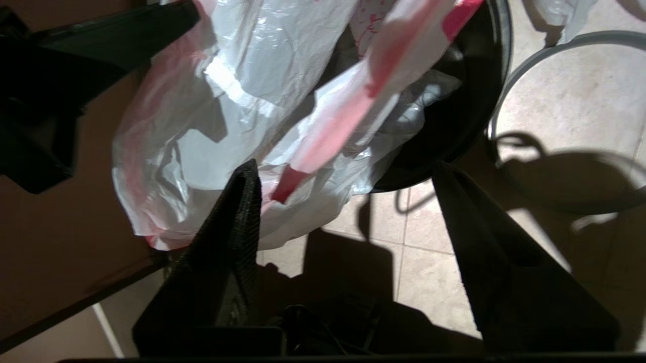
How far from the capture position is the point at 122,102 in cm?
66.2

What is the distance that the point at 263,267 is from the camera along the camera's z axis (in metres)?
0.719

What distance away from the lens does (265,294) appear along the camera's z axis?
0.733 meters

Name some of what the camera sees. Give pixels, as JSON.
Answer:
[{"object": "bin", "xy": [456, 121]}, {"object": "grey ring", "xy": [570, 40]}]

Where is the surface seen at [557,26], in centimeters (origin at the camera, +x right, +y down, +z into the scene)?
(30.9, -20.5, 42.8)

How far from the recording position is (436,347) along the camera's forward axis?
60.9 cm

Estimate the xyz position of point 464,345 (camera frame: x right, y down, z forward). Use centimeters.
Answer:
(25.4, 29.7, 58.7)

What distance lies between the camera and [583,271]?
482 mm

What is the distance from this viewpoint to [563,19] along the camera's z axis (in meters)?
0.402

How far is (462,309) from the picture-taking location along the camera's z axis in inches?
22.71

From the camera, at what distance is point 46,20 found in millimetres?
549
